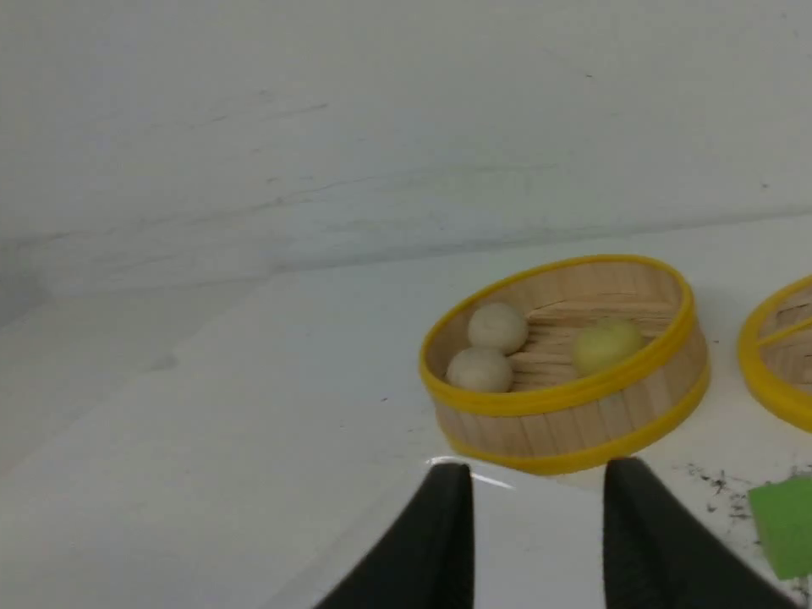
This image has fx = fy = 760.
Pick the object that is smaller in real life, the basket at [569, 421] or the cube at [795, 518].
(A) the cube
(B) the basket
Answer: A
In screen terms, is the cube at [795, 518] up or down from the basket at [569, 421]?
(A) down
(B) up
Answer: A
Which horizontal direction does the cube at [795, 518] take toward the basket at [569, 421] in this image, right or left?
(A) left
(B) right
Answer: A
